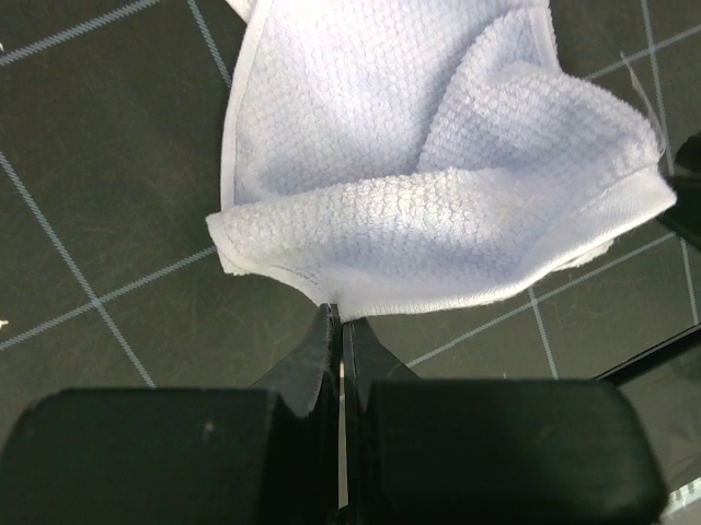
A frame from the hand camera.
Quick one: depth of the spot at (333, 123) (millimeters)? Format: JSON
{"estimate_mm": 197}
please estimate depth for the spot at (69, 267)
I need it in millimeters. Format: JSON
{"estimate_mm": 203}
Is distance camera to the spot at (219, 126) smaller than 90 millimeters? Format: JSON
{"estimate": false}
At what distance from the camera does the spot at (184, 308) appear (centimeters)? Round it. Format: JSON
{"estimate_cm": 22}
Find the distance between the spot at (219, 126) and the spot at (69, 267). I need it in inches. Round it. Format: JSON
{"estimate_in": 4}
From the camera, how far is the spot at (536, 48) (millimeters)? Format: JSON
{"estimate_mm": 186}
